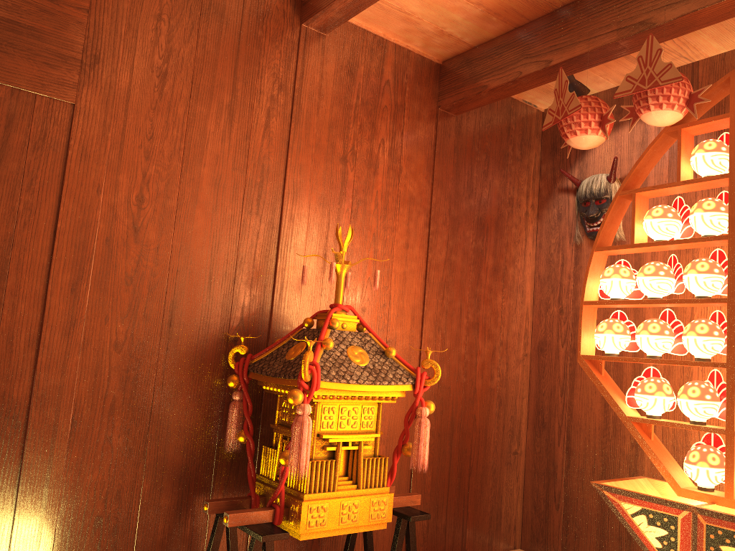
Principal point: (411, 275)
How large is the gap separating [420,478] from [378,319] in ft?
2.62

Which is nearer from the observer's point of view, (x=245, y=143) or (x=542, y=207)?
(x=245, y=143)

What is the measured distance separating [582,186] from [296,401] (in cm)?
206

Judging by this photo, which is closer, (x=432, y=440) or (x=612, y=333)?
(x=612, y=333)

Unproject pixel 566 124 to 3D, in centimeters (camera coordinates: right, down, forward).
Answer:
(59, -58, 244)

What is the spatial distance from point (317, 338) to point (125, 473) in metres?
0.81

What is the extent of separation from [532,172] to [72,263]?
247 cm

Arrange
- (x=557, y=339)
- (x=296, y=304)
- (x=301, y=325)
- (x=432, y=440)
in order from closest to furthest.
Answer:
(x=301, y=325) → (x=296, y=304) → (x=432, y=440) → (x=557, y=339)

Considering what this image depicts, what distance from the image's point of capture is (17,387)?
2.02 metres

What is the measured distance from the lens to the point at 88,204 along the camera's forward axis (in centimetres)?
216

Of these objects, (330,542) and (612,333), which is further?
(330,542)

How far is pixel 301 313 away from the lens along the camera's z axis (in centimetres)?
267

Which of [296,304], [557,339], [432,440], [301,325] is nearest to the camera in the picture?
[301,325]

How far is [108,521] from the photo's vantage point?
216 centimetres

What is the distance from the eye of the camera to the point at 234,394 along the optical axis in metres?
2.40

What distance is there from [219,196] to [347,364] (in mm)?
851

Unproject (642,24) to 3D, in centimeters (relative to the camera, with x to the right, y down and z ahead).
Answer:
(85, -93, 235)

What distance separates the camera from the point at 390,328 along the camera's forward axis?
2970mm

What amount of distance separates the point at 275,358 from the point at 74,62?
4.05ft

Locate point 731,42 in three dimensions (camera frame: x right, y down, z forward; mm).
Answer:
(1441, -1049, 2859)

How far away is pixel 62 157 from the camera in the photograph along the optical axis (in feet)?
6.99

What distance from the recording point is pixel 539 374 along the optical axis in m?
3.52

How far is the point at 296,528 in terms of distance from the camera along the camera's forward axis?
208 cm
